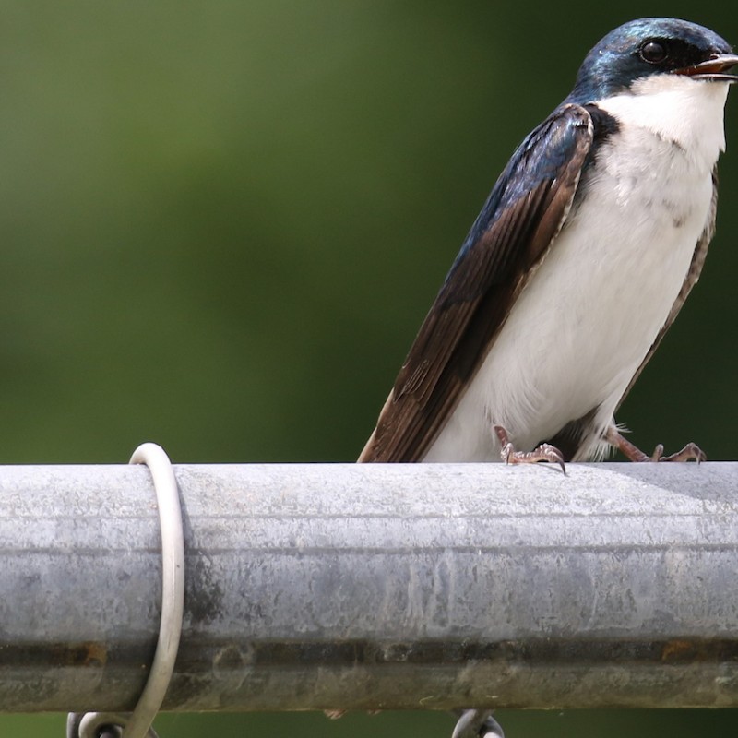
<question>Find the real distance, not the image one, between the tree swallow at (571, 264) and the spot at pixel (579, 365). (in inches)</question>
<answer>0.8</answer>
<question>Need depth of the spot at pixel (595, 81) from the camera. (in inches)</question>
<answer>19.0</answer>
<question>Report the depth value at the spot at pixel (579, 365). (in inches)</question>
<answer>17.8</answer>
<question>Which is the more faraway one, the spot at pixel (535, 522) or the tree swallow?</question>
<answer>tree swallow</answer>
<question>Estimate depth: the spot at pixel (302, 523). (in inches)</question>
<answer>10.8</answer>
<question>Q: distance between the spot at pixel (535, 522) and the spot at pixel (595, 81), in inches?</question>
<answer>8.6</answer>
